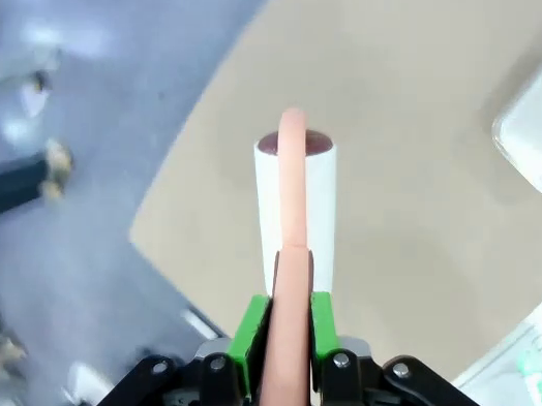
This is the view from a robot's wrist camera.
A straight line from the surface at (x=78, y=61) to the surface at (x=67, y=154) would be 19 in long.
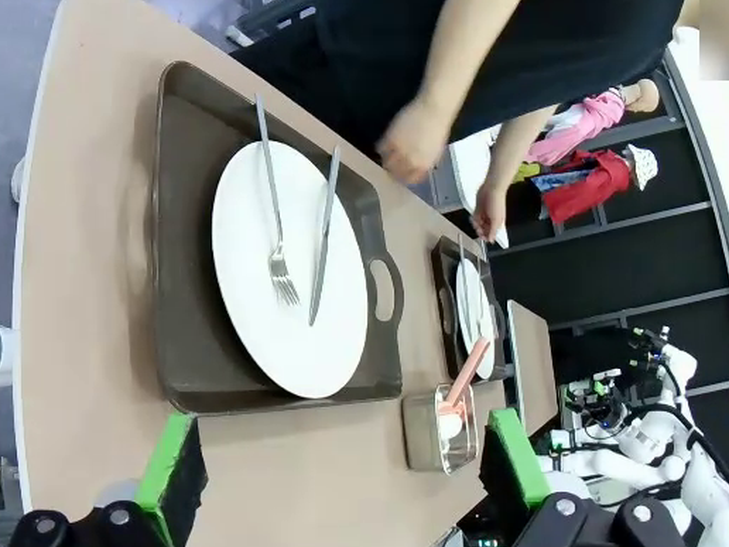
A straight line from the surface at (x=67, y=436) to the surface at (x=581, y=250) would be 139 in long.
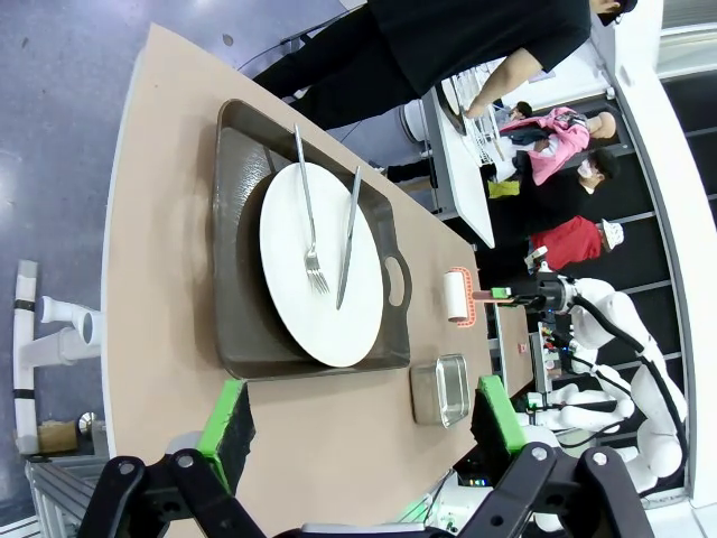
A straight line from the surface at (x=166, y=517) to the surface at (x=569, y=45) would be 49 in long.
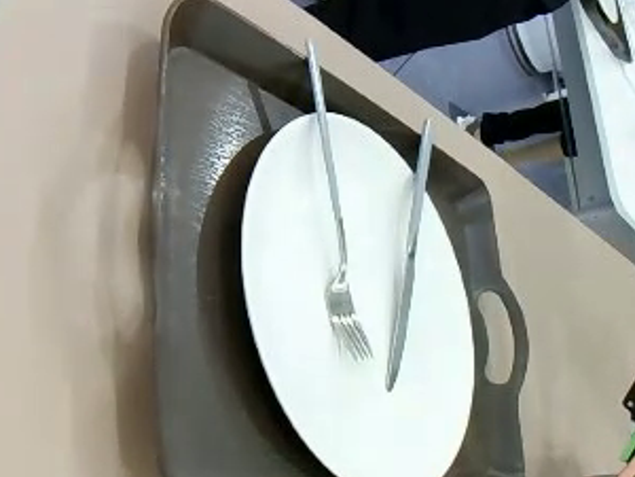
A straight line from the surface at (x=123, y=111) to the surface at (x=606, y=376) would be 30 in long.
